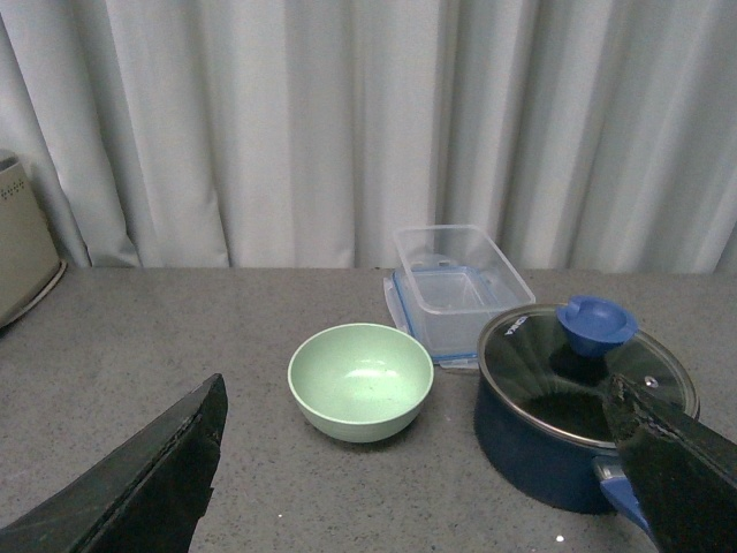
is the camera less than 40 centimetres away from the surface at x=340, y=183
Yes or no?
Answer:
no
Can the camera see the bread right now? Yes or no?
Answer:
no
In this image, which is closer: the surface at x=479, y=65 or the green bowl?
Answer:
the green bowl
